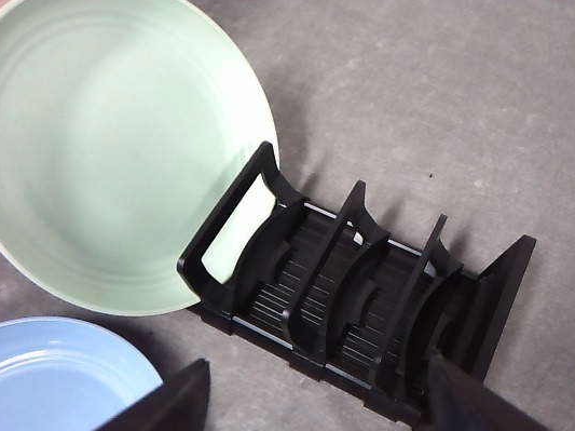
fingertips to the black dish rack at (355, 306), forward component along the approach axis only? I need it in centimeters. 19.3
fingertips to the blue plate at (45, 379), forward component along the approach axis only? I need it in centimeters. 16.8
Am I supposed to move up or down in my camera frame to point at the blue plate? down
Is my end effector aligned on the black dish rack inside 4.5cm? No
Sideways move to line up with the blue plate, please. I need it in centimeters. left: 18.0
